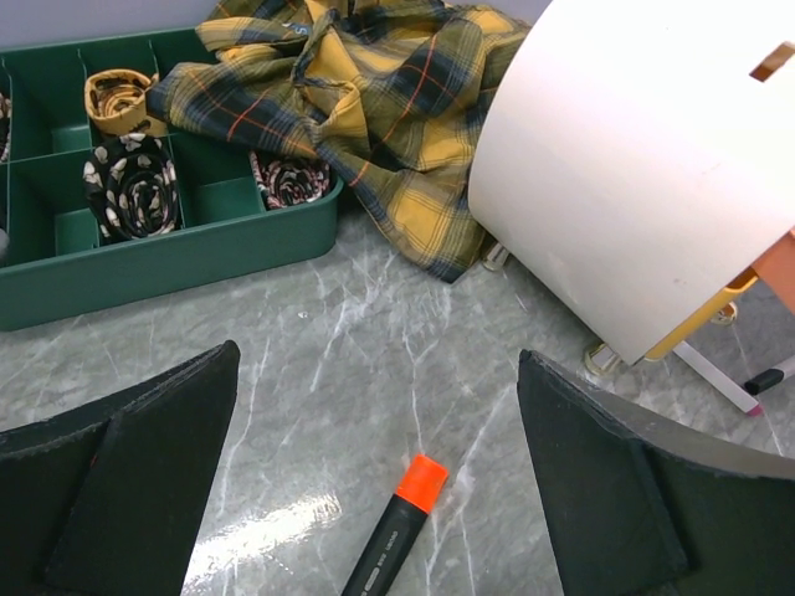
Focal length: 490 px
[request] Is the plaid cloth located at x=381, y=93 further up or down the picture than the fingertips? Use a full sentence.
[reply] In the picture, the plaid cloth located at x=381, y=93 appears further up.
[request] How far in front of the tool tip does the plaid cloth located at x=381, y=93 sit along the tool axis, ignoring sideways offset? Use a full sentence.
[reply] Only counting the approach direction, the plaid cloth located at x=381, y=93 is forward of the fingertip plane by 0.282 meters.
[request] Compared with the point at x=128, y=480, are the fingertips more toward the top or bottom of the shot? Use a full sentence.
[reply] The fingertips are nearer the top of the shot than the point at x=128, y=480.
